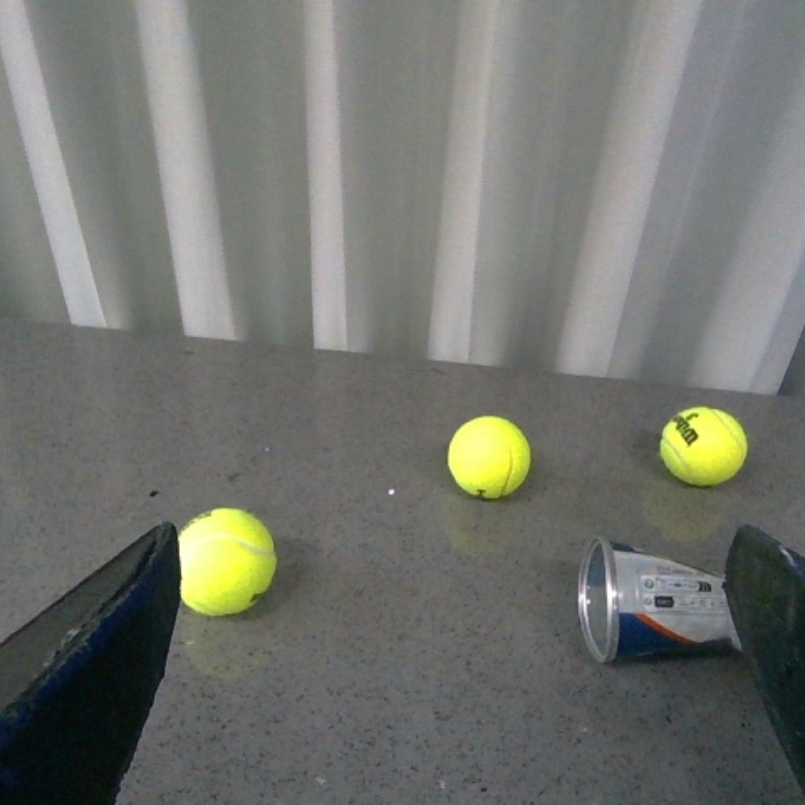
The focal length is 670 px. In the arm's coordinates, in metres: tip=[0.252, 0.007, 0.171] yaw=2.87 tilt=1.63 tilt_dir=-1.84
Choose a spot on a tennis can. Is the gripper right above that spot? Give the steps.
Tennis can: at (656, 604)
Spot straight below the gripper: below the picture
Offset right in the picture ≈ 0.148 m
Offset up in the picture ≈ 0.205 m
Picture right, in the arm's axes = (cos(yaw), sin(yaw)) = (cos(2.87), sin(2.87)) = (-0.963, 0.268)
Picture up, in the arm's axes = (-sin(yaw), cos(yaw)) = (-0.268, -0.963)
Move = offset right * picture right + offset up * picture up = 0.148 * (-0.963, 0.268) + 0.205 * (-0.268, -0.963) = (-0.197, -0.158) m
Goal = tip + move = (0.252, 0.007) + (-0.197, -0.158) = (0.055, -0.151) m
Length of the move = sqrt((-0.197)^2 + (-0.158)^2) = 0.253 m
Lined up (within 0.02 m)? 0.253 >= 0.02, so no
